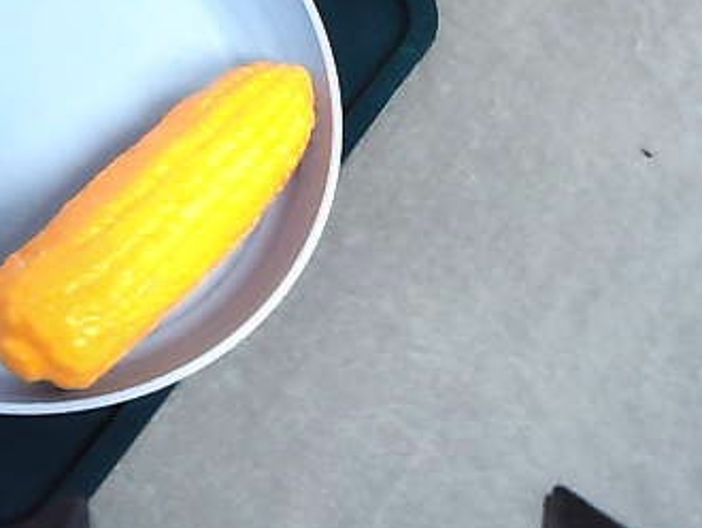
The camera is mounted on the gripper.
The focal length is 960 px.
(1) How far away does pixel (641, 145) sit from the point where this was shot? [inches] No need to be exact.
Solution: 16 inches
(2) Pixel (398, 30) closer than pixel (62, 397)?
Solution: no
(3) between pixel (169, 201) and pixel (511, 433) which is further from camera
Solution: pixel (511, 433)
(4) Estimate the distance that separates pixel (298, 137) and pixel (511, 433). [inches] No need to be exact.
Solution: 5 inches
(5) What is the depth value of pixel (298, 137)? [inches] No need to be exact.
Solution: 12 inches
